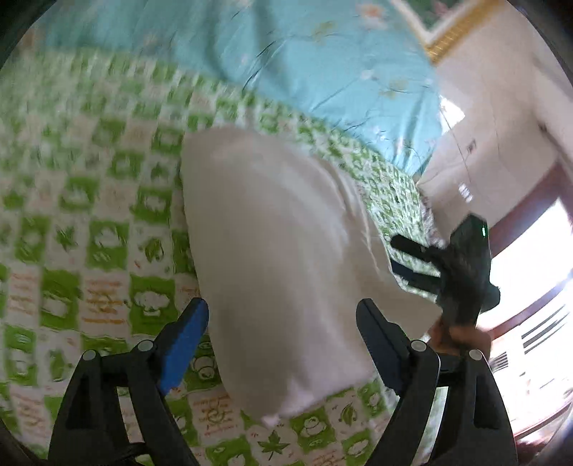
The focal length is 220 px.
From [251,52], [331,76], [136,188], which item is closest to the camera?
[136,188]

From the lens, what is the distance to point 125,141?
189mm

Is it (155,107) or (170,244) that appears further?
(155,107)

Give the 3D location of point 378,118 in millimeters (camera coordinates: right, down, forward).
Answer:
(253, -323, 478)

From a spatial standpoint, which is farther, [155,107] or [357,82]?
[357,82]

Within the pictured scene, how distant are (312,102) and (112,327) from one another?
483 mm

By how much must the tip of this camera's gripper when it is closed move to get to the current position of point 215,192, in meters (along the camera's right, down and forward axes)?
(-0.057, -0.077, 0.053)

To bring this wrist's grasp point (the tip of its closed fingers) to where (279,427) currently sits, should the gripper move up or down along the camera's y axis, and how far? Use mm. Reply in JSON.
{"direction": "down", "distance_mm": 130}

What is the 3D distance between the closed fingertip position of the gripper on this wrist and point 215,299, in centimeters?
5.6

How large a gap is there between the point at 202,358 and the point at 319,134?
43.2 cm

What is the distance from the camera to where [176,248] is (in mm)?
181

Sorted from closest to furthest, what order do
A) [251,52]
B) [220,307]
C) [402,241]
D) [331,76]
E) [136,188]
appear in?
[220,307] < [136,188] < [402,241] < [251,52] < [331,76]

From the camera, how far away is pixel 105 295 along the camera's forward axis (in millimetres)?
124

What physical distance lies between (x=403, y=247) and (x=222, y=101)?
1.108ft

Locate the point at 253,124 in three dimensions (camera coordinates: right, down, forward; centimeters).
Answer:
(-4.7, -18.9, 32.4)

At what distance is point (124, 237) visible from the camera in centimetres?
15.4

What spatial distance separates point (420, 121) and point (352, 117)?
1.014ft

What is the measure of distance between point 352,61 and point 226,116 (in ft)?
0.975

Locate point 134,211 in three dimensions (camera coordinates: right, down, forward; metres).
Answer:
(-0.134, -0.027, 0.169)

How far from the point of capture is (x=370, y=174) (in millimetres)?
482

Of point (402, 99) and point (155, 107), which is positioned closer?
point (155, 107)

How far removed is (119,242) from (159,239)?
0.124 ft

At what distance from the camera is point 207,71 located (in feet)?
0.917

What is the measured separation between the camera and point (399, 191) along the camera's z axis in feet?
1.880

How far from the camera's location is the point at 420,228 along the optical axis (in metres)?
0.599

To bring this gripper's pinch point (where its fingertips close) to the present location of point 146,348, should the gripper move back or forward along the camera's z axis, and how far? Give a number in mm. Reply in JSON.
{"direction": "back", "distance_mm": 64}

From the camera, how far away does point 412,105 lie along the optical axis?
47.6 centimetres
